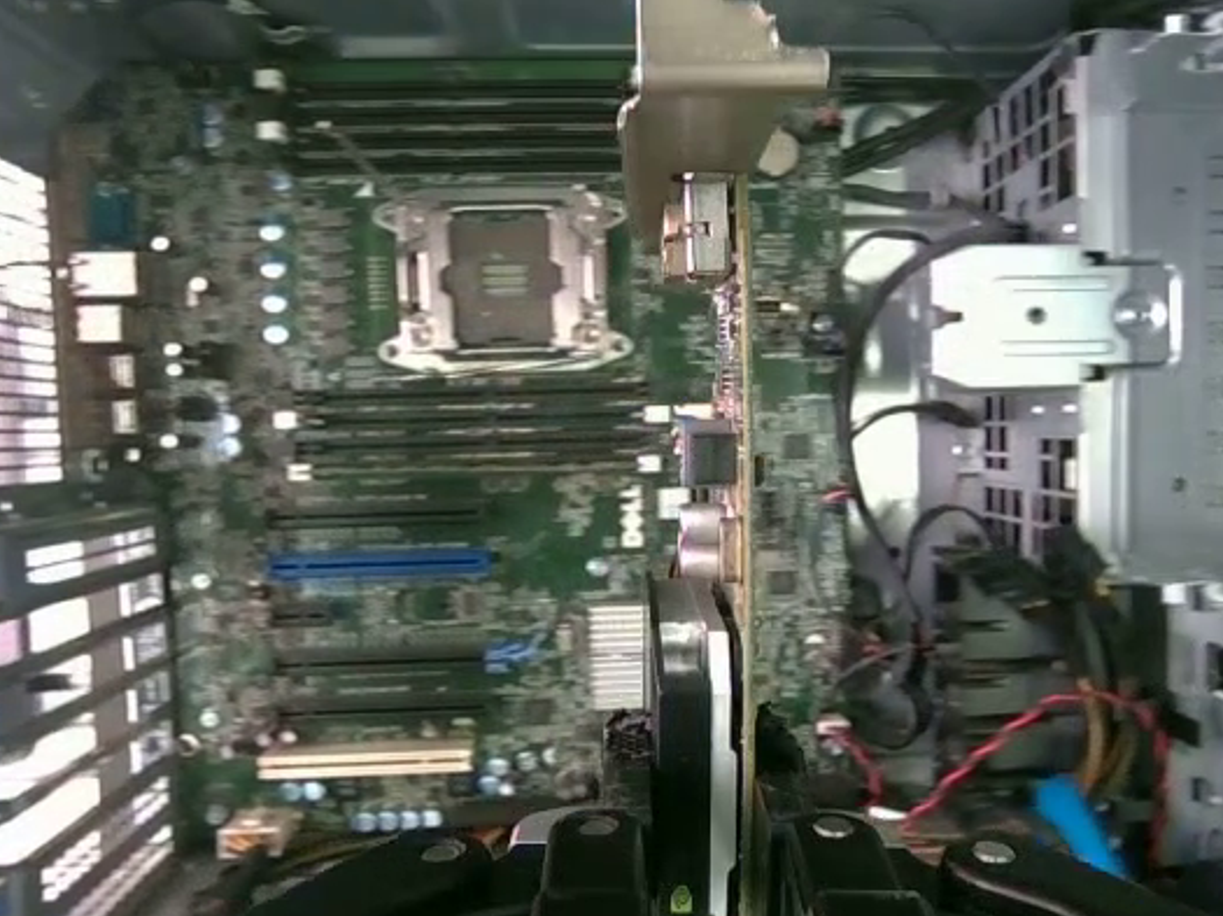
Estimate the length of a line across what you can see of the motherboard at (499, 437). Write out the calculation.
Actual size ≈ 30.0 cm
Edge pixels: (83, 458), (830, 421)
Size in the image = sqrt((830 - 83)^2 + (458 - 421)^2) = 748 px
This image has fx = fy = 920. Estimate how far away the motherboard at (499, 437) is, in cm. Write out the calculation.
Distance from the camera = focal length * actual size / size in the image = 920 * 30.0 / 748 = 36.9 cm
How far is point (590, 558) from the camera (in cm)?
38.9
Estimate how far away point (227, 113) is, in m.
0.370
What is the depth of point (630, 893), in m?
0.090
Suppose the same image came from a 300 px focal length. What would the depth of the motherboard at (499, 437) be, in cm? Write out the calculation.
Distance from the camera = focal length * actual size / size in the image = 300 * 30.0 / 748 = 12.0 cm
